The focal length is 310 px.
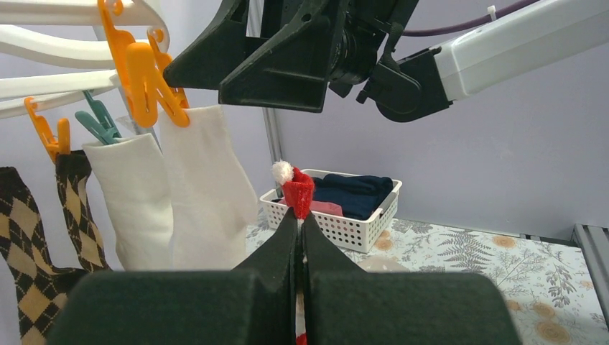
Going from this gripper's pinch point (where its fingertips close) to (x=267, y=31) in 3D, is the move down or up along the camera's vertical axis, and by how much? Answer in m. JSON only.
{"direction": "up", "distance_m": 0.149}

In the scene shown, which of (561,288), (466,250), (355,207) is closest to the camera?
(561,288)

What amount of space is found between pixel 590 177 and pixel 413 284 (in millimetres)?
794

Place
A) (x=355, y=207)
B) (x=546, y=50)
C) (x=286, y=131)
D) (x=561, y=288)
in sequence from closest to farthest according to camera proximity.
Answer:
(x=546, y=50) < (x=561, y=288) < (x=355, y=207) < (x=286, y=131)

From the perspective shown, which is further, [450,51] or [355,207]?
[355,207]

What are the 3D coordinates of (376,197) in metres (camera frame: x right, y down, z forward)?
(0.169, 0.051, 0.739)

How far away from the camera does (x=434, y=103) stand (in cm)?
29.9

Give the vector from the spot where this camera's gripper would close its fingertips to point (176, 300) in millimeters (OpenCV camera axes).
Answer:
(-12, -6, -117)

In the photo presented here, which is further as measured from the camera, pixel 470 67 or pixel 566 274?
pixel 566 274

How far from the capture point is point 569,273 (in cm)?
52.5

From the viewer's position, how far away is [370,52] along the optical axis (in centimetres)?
31.1

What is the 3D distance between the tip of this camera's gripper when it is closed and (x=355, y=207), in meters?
0.57

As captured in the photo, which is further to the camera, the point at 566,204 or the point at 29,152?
the point at 566,204

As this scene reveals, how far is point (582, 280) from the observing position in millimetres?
507

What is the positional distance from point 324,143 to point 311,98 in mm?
646

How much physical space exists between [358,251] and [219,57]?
50.3 centimetres

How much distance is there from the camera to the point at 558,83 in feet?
1.89

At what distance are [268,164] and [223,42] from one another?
0.69 metres

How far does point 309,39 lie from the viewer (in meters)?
0.22

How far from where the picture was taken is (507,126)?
643mm

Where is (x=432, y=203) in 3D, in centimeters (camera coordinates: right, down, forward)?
(32.1, 6.9, 78.1)

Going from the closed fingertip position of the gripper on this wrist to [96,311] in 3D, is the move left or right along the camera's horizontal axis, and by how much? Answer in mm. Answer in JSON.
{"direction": "left", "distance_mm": 20}

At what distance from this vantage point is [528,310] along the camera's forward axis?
46.8cm

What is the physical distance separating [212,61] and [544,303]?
1.902 feet

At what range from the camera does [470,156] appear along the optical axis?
2.296 feet

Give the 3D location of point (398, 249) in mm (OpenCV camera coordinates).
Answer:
(193, 155, 644)

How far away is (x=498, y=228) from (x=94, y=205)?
84.4 cm
